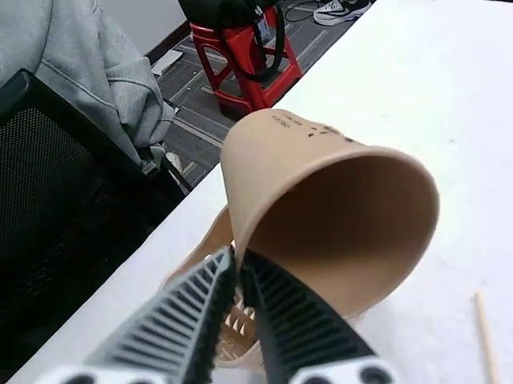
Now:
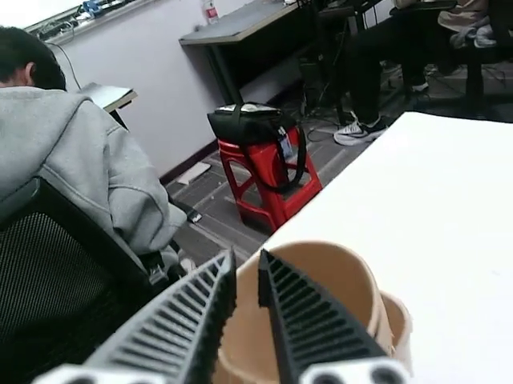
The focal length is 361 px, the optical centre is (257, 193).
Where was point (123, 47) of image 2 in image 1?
out of view
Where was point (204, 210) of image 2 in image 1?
[181, 103]
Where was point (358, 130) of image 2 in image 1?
[339, 8]
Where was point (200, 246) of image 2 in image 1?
[183, 140]
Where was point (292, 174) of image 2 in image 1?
[270, 59]
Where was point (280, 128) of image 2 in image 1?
[257, 7]
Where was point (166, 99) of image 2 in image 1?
out of view
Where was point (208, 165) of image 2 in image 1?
[180, 52]
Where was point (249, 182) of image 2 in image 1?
[226, 70]
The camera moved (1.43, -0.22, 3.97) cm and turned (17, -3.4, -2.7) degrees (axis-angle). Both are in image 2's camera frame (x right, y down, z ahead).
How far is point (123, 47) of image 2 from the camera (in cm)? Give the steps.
Same point in image 1: out of view, so can't triangulate
Depth ~ 196.0 cm
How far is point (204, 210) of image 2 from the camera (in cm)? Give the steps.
Same point in image 1: (181, 103)
Lens distortion: small
Corrected for the turn = (181, 103) rotated by (-17, 3.4, 2.7) degrees = (207, 209)
Disparity in x = 207 - 204 = 3 px, too small to triangulate
Depth ~ 187.5 cm
